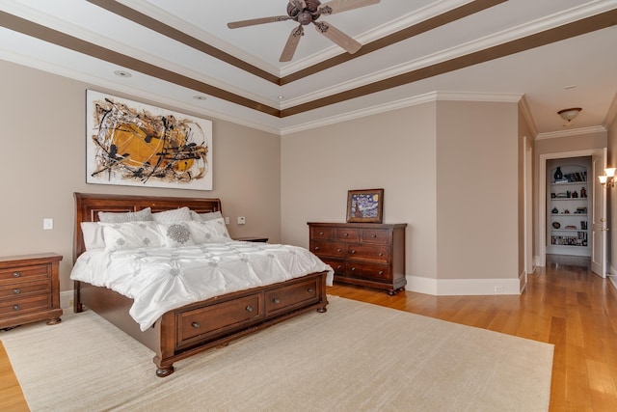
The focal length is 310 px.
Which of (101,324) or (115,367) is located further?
(101,324)

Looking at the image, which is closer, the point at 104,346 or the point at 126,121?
the point at 104,346

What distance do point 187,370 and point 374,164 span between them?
3.83 m

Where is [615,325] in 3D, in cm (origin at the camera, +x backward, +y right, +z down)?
(-316, 309, 120)

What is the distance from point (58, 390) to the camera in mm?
1991

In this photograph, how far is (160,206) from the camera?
14.1 feet

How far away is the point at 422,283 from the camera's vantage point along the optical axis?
14.6ft

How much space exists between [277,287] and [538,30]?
3.40m

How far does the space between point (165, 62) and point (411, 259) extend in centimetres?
412

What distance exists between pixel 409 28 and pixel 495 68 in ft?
3.89

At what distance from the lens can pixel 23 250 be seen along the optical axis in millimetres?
3305

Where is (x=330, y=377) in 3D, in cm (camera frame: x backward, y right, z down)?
(-214, 15, 117)

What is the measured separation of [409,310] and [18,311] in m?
3.94

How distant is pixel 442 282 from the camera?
4320 millimetres

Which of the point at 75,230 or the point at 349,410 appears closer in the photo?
the point at 349,410

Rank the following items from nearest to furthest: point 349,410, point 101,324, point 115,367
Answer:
point 349,410
point 115,367
point 101,324

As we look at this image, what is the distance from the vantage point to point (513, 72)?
11.9 ft

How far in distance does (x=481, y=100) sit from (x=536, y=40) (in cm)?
142

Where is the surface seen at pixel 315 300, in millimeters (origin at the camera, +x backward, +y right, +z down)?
(-3484, 80, 1048)

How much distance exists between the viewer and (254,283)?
276 centimetres

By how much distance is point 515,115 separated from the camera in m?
4.33

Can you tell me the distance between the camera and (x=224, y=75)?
4109 millimetres

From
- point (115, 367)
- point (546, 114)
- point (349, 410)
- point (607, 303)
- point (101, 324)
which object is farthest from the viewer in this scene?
point (546, 114)
